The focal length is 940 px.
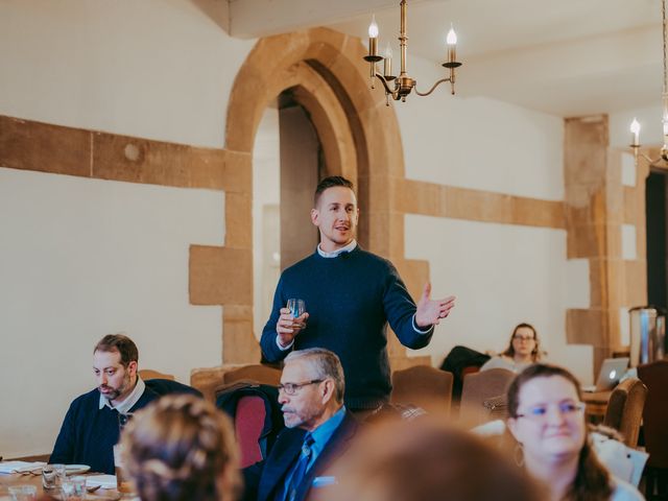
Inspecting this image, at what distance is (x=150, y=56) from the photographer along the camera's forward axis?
590 centimetres

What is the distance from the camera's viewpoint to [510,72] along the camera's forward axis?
8.12 metres

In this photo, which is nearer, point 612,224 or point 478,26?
point 478,26

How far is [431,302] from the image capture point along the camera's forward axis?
3.60 m

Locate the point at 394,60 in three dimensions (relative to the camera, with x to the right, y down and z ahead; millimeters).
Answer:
(507, -1608, 7953)

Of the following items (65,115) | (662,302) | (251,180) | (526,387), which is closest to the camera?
(526,387)

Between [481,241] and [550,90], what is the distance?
4.97 ft

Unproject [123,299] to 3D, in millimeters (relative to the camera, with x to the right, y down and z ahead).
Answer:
(-1266, 292, 5672)

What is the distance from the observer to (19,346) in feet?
16.9

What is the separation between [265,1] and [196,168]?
1198 mm

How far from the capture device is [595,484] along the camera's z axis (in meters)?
2.22

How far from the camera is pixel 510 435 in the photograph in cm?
245

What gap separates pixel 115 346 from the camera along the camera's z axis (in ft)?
13.0

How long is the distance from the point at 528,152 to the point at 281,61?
3618 millimetres

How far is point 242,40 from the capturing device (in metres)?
6.50

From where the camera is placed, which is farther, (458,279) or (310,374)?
(458,279)

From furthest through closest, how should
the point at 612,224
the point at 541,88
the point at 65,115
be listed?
the point at 612,224 > the point at 541,88 > the point at 65,115

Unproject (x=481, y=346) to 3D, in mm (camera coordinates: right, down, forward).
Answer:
(1359, 879, 8672)

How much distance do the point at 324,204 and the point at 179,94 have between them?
8.37 ft

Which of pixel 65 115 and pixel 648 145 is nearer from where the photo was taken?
pixel 65 115

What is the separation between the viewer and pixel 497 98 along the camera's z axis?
29.6ft

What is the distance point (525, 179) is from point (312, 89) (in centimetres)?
299

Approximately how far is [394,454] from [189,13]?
5.44 m
